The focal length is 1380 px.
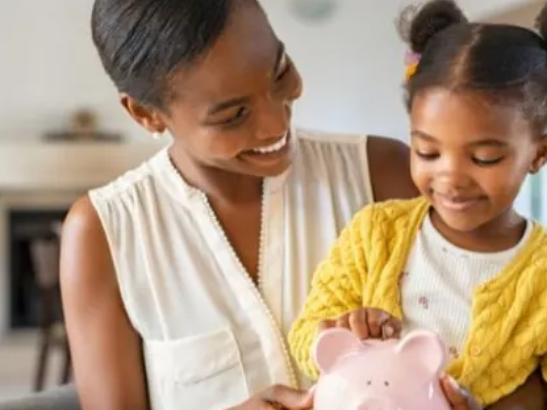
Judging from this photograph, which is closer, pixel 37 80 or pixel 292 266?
pixel 292 266

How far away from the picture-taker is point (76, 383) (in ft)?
5.46

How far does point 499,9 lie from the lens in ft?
23.4

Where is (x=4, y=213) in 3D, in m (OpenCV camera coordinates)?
(-1.60, 0.05, 8.19)

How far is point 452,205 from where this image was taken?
1374 millimetres

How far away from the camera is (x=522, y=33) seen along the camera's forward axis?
143 cm

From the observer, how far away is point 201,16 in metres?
1.51

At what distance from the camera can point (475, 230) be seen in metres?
1.44

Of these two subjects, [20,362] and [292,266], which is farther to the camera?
[20,362]

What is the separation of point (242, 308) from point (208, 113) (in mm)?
243

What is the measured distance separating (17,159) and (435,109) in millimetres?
6865

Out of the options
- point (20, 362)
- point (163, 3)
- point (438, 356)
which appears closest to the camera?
point (438, 356)

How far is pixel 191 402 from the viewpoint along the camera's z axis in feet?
5.24

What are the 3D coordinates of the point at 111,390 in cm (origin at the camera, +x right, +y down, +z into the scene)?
(-19, 22, 160)

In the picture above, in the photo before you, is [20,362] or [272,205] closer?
[272,205]

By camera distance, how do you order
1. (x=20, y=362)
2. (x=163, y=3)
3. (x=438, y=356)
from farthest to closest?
(x=20, y=362) → (x=163, y=3) → (x=438, y=356)

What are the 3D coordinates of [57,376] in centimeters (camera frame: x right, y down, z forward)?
(-119, 95, 757)

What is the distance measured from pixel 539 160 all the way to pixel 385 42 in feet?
22.7

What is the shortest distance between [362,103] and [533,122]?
270 inches

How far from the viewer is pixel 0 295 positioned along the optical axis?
8138mm

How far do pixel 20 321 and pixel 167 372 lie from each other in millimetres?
6864

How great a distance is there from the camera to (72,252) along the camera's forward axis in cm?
164

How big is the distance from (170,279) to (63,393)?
0.95 ft
